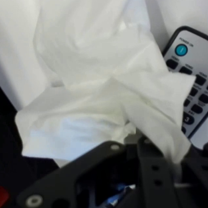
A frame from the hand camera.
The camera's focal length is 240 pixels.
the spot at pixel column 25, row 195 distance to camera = 0.088 m
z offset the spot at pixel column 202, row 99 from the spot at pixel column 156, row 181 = 0.087 m
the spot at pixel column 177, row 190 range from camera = 0.093 m
